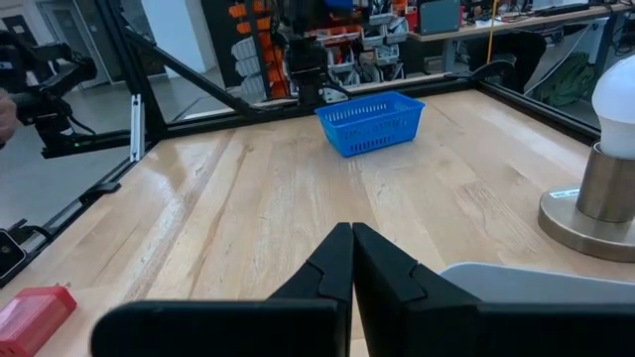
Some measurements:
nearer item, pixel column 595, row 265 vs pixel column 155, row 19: pixel column 595, row 265
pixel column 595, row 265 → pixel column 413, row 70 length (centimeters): 263.8
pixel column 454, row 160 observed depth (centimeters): 44.6
